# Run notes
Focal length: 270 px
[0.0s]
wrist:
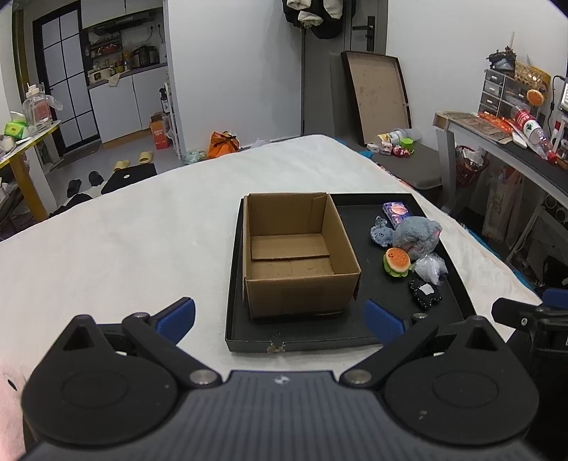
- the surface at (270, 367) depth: 33 cm
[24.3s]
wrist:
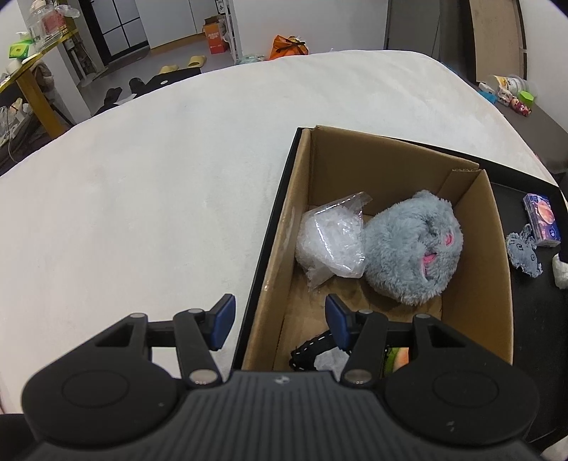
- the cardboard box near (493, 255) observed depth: 13 cm
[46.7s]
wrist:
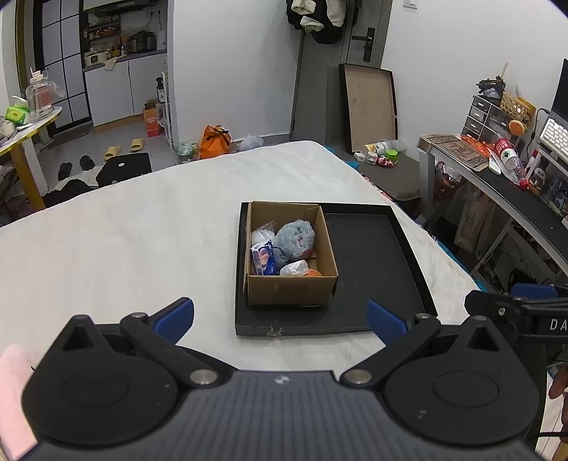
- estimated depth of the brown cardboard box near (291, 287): 42 cm
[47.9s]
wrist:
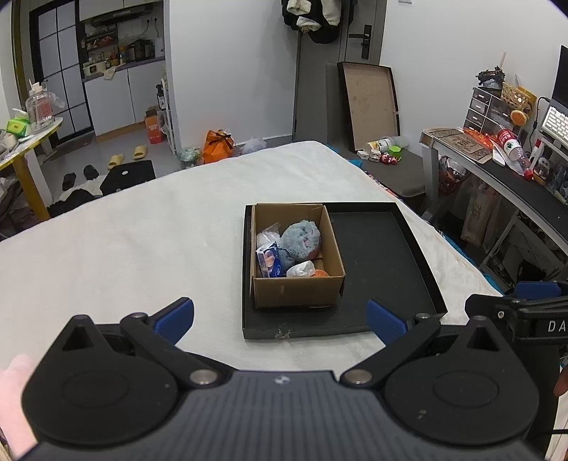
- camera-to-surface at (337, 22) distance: 106 cm
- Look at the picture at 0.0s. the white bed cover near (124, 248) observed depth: 51 cm
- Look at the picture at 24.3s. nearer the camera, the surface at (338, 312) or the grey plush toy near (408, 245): The surface at (338, 312)
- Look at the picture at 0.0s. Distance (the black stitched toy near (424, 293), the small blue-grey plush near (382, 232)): 15 cm
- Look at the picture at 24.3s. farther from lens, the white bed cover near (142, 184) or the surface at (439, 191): The white bed cover near (142, 184)
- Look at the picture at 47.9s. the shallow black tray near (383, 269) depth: 55 cm
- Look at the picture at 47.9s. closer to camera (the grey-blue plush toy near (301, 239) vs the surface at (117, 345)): The surface at (117, 345)
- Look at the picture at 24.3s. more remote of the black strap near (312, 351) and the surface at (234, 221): The surface at (234, 221)
